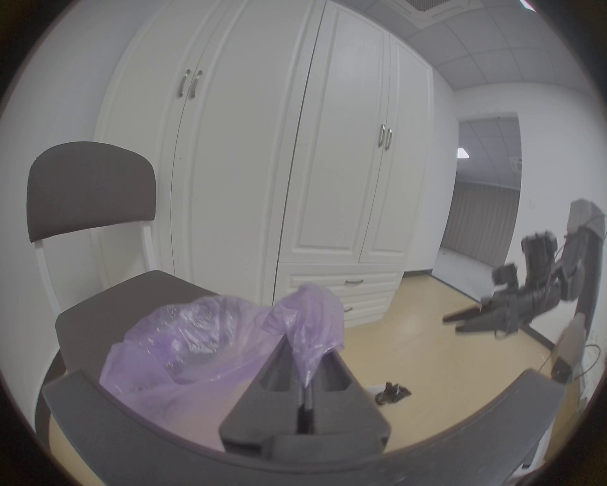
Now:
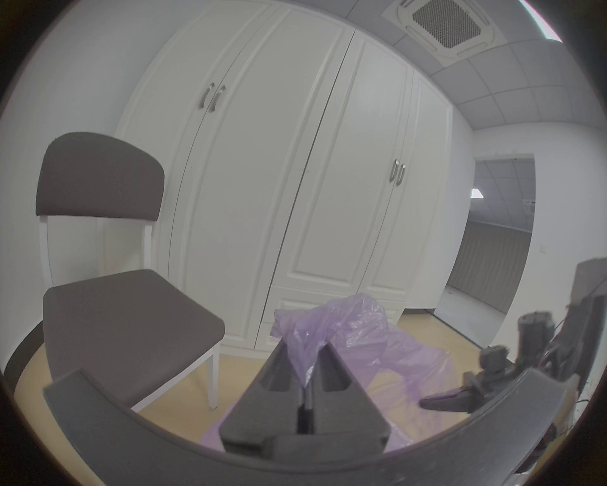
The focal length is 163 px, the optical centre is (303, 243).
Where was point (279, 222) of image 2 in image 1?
[277, 199]
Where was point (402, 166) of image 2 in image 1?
[389, 131]
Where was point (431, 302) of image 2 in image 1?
[428, 263]
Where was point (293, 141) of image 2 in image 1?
[280, 117]
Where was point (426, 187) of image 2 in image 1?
[414, 150]
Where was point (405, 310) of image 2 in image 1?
[405, 273]
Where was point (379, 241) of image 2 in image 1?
[375, 206]
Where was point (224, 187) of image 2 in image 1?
[217, 172]
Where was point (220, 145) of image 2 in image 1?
[206, 131]
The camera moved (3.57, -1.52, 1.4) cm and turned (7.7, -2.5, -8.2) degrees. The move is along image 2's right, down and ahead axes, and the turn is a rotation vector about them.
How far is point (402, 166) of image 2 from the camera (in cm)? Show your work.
Match in image 1: (389, 131)
Lens distortion: too large to triangulate
Estimated depth: about 63.8 cm
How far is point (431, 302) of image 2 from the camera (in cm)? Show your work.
Match in image 1: (428, 263)
Lens distortion: too large to triangulate
Estimated depth: about 184.4 cm
